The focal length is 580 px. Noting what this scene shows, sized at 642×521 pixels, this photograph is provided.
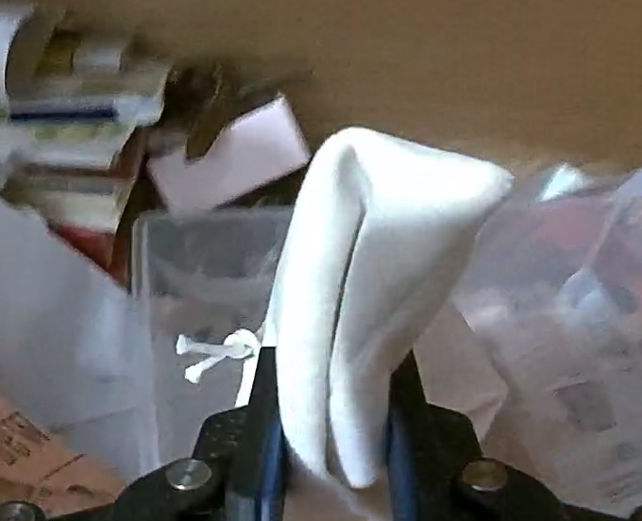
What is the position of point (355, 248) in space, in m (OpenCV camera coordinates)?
(0.005, -0.002, 0.079)

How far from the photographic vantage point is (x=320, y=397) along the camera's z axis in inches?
3.52

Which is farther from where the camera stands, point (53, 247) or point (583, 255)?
point (583, 255)

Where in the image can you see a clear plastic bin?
(208, 260)

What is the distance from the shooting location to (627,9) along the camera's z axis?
31.5cm

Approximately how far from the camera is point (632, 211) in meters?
0.28

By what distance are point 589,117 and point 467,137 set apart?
9.5 cm

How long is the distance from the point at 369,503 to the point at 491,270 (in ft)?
0.74

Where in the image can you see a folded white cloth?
(378,288)

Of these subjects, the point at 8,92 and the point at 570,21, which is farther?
the point at 570,21

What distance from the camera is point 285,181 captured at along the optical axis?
11.50 inches

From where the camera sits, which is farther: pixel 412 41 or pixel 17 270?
pixel 412 41

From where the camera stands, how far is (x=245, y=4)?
288 mm

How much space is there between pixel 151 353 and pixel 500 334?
0.652 feet

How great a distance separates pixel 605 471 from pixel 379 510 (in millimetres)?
187

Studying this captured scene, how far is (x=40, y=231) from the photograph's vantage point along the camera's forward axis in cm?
21.2

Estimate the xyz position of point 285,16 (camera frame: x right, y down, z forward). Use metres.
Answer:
(-0.020, -0.133, 0.296)

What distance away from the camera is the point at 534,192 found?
40.4cm

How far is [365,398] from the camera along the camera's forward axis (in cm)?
9.0
